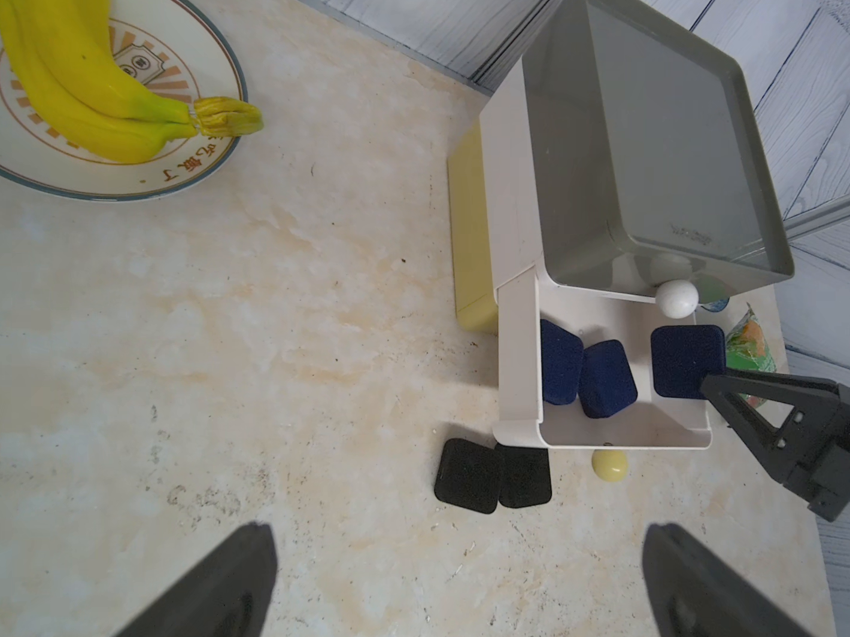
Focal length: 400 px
How should the jaws travel relative to themselves to get to the banana plate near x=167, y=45? No need to be exact. Left 24 cm / up 12 cm / forward 33 cm.
